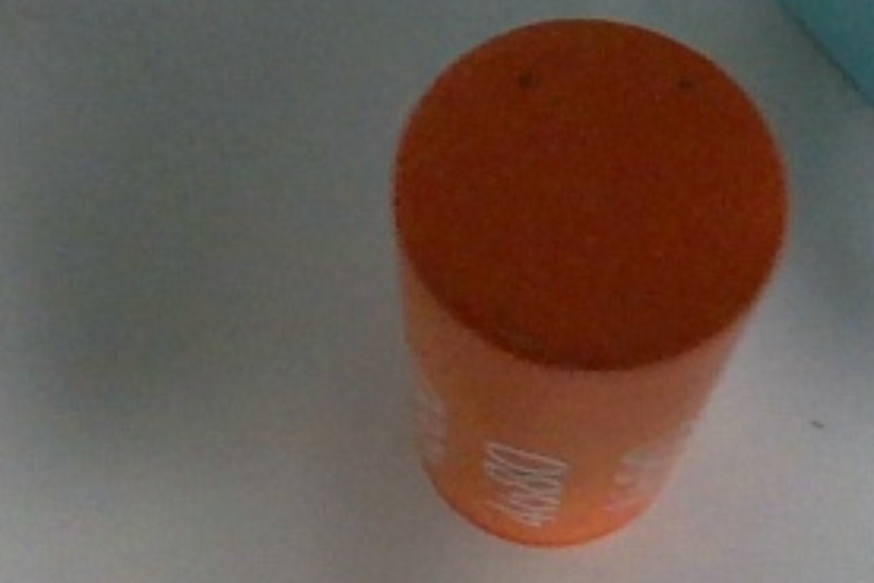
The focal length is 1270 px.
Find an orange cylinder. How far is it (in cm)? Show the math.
Pixel: (590, 204)
Endpoints: (394, 189), (724, 359)
Size in the image = √((724 - 394)² + (359 - 189)²) = 371 px
Real size ≈ 4.2 cm
Depth = focal length · real size / size in the image = 1270 · 4.2 / 371 = 14.4 cm
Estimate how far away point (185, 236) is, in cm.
22.5
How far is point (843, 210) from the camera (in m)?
0.239
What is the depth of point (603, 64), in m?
0.150
